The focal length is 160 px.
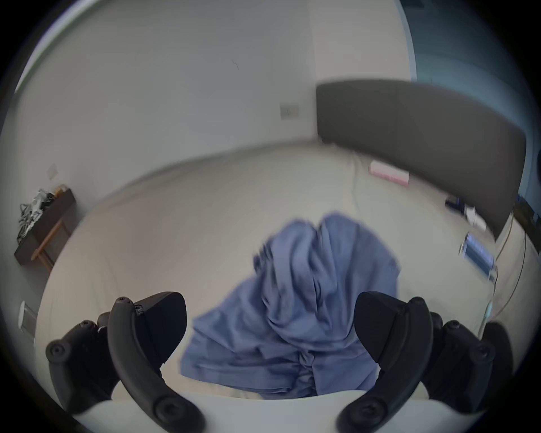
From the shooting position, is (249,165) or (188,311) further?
(249,165)

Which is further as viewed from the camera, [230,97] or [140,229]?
[230,97]

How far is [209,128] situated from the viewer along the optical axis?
96.4 cm

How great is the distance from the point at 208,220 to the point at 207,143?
789 mm

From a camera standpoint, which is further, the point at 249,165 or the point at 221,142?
the point at 221,142

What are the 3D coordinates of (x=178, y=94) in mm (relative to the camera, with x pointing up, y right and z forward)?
(813, -614, 740)

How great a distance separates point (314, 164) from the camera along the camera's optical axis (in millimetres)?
847

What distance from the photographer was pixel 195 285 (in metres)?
0.313

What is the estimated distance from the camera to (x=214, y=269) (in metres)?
0.350

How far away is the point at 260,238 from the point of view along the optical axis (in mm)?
422

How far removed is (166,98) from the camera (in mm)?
721

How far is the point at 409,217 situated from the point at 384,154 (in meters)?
0.486

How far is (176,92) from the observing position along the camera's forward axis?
72.5 cm

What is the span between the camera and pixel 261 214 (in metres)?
0.508

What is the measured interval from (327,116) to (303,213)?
38.66 inches

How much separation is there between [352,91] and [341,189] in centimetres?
72.3

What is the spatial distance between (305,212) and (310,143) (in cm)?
104.6

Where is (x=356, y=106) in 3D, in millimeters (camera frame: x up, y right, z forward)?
(690, 533, 754)

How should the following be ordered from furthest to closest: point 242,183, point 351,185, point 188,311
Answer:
1. point 242,183
2. point 351,185
3. point 188,311

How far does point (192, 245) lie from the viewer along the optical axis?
1.363ft

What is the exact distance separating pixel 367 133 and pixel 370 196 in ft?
1.712

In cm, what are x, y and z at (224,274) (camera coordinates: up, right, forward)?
(-13.0, -10.3, 33.7)

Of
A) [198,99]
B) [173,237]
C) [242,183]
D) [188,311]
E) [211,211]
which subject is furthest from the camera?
[198,99]
